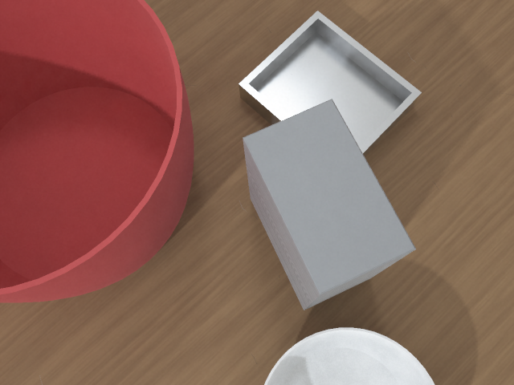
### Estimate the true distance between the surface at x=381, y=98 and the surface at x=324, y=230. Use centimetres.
About 19.5 centimetres

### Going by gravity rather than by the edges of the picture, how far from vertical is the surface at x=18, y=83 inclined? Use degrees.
About 12 degrees

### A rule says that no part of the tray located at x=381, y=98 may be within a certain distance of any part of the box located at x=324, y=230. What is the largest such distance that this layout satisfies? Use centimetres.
About 0.6 centimetres

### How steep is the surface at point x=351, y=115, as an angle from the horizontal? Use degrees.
About 0 degrees

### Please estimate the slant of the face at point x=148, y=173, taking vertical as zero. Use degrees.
About 90 degrees

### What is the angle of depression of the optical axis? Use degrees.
About 73 degrees

